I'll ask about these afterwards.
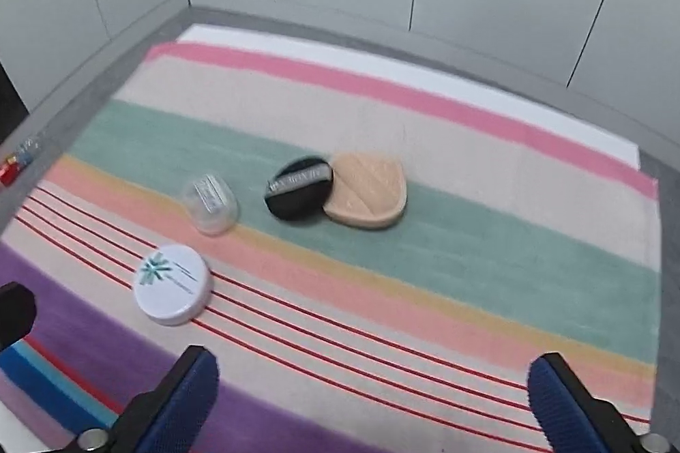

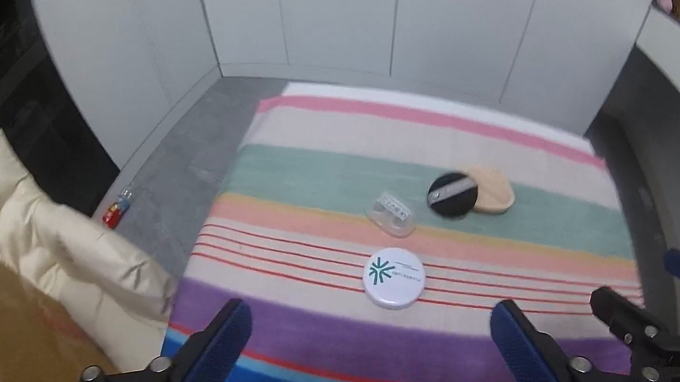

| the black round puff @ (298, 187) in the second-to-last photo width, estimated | 5.4 cm |
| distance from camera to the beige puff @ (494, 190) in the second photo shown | 30.8 cm |
